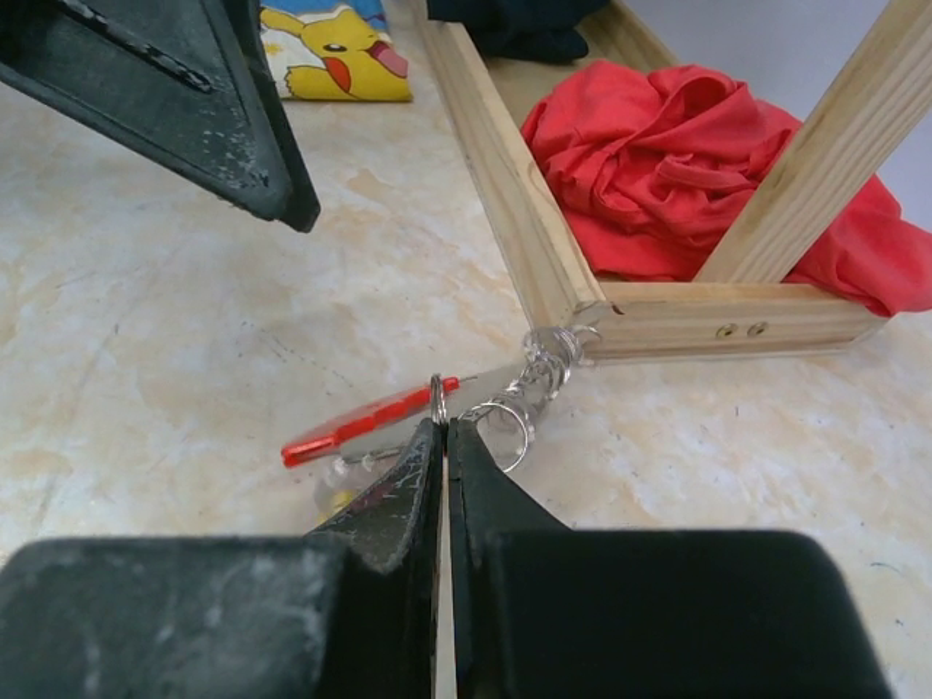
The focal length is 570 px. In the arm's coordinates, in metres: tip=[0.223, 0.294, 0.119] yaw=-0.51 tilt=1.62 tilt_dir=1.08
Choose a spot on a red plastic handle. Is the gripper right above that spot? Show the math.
Red plastic handle: pixel (322, 440)
Where the gripper would land: (391, 587)
Gap right in the picture ≈ -0.037 m
Gap up in the picture ≈ 0.061 m
Picture right, in the arm's axes = (cos(yaw), sin(yaw)) = (cos(-0.51), sin(-0.51)) = (0.873, -0.488)
Picture up, in the arm's axes = (-sin(yaw), cos(yaw)) = (0.488, 0.873)
Move = gap right * picture right + gap up * picture up = -0.037 * (0.873, -0.488) + 0.061 * (0.488, 0.873) = (-0.003, 0.071) m
Target = tip + move = (0.223, 0.294) + (-0.003, 0.071) = (0.220, 0.365) m
Distance to move = sqrt((-0.003)^2 + 0.071^2) = 0.071 m
Lined up (within 0.02 m)? 0.071 >= 0.02, so no
